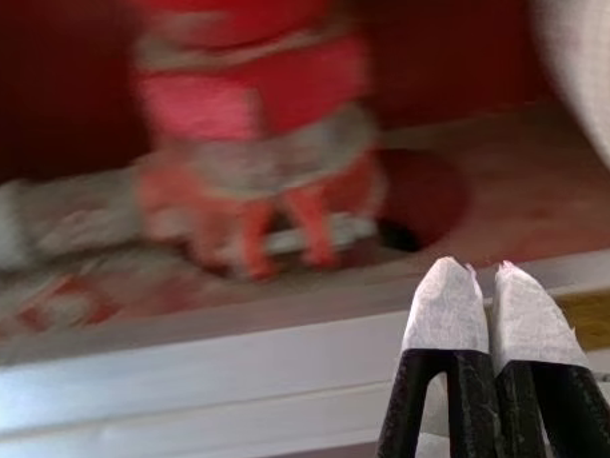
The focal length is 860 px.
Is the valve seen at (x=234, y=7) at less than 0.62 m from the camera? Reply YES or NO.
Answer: YES
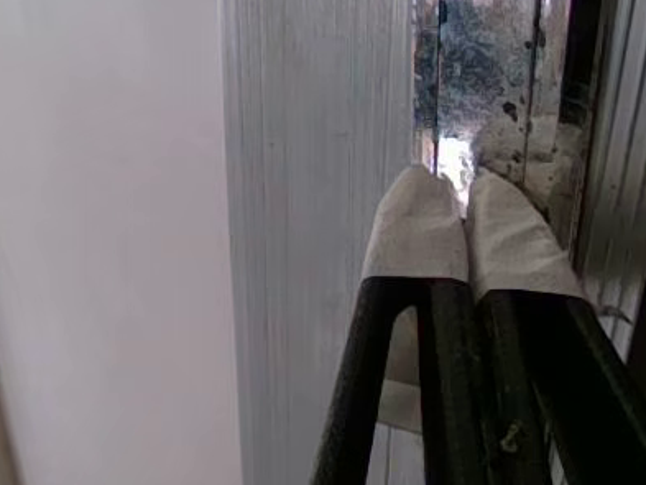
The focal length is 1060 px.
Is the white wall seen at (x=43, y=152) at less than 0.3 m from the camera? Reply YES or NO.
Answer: NO
